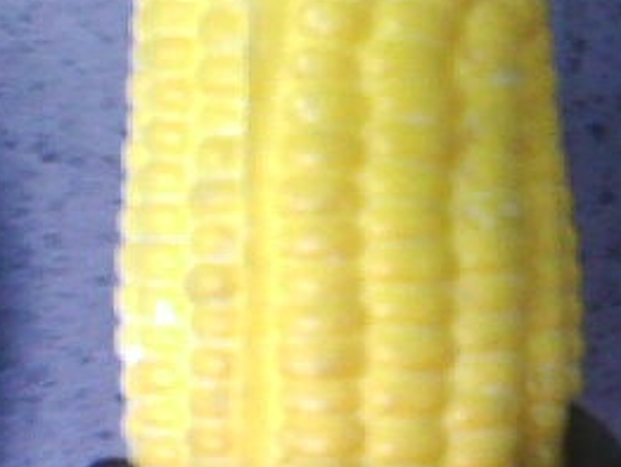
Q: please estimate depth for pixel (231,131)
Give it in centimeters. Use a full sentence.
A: Pixel (231,131) is at a depth of 11 centimeters.
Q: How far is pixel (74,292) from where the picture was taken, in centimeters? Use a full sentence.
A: The camera sees pixel (74,292) at a depth of 22 centimeters.
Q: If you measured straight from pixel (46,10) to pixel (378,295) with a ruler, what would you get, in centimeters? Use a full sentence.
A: The real-world distance between pixel (46,10) and pixel (378,295) is approximately 15 centimeters.
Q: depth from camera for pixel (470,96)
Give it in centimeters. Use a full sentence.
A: Relative to the camera, pixel (470,96) sits at a depth of 11 centimeters.
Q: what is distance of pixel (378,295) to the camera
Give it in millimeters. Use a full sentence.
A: In this image, the depth of pixel (378,295) is roughly 100 millimeters.
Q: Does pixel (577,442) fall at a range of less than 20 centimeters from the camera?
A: Yes.
